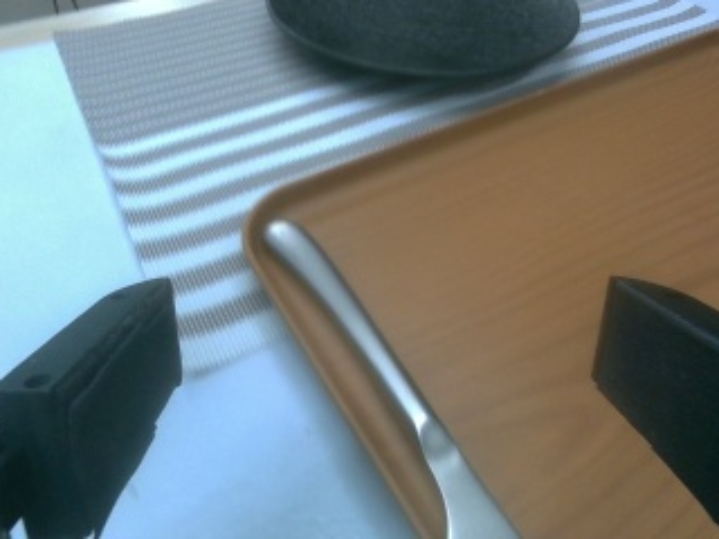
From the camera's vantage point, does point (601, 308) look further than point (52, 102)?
No

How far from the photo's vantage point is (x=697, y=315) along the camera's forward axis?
77mm

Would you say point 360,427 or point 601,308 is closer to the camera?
point 360,427

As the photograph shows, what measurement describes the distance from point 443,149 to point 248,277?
12.2cm

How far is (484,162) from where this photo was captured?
249 millimetres

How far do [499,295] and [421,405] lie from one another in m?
0.06

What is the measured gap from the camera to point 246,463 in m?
0.15

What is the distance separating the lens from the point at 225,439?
0.16m

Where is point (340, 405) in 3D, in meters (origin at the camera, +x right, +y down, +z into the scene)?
(-0.006, 0.044, 0.157)

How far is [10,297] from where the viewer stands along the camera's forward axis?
7.37 inches

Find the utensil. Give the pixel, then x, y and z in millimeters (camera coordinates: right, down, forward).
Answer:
[358,337], at (-1, 25, 179)

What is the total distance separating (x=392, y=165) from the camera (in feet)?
0.79

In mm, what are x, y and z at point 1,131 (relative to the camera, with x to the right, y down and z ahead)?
(-194, -75, 254)

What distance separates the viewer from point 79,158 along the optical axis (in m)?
0.24

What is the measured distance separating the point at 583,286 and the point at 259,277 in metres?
0.13

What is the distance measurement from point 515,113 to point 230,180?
15.8 centimetres

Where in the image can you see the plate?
[425,30]

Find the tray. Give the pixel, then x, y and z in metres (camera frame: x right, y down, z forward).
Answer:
[585,250], at (0.098, -0.008, 0.216)

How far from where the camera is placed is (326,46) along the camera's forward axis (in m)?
0.29

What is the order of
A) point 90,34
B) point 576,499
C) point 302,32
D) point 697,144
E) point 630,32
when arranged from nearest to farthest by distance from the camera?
point 576,499 → point 697,144 → point 302,32 → point 90,34 → point 630,32
